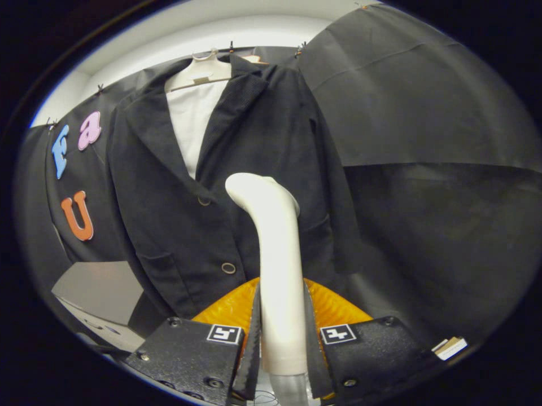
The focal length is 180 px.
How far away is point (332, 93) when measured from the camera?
1.683 ft

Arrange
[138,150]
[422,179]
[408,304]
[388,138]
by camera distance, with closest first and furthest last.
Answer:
[138,150] → [422,179] → [388,138] → [408,304]

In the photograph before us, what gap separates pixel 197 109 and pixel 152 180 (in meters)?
0.147

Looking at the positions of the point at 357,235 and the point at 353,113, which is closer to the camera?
the point at 357,235

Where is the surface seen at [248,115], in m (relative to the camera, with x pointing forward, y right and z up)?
(0.256, -0.039, 0.158)

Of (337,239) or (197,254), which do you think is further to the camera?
(337,239)

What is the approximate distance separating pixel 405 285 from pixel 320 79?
3.187 ft

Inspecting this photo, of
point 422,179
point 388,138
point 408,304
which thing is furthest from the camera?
point 408,304

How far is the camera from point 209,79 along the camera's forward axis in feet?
0.776

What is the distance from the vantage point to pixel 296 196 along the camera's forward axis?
27.7 cm

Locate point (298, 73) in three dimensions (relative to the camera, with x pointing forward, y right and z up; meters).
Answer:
(0.280, 0.050, 0.313)

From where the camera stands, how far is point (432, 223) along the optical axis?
1.043 ft

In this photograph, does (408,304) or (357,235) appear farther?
(408,304)

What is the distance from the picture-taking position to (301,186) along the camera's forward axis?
27.8 cm

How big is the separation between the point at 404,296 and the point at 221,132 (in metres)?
0.807

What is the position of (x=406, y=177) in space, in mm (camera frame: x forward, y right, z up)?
(366, 344, 76)

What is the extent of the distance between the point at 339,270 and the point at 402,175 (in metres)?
0.319

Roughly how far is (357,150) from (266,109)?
0.339m

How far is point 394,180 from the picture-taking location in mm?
406

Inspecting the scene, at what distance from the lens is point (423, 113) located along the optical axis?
24.9cm

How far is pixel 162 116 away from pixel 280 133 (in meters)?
0.196

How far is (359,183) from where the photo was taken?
1.779ft

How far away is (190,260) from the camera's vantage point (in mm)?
251
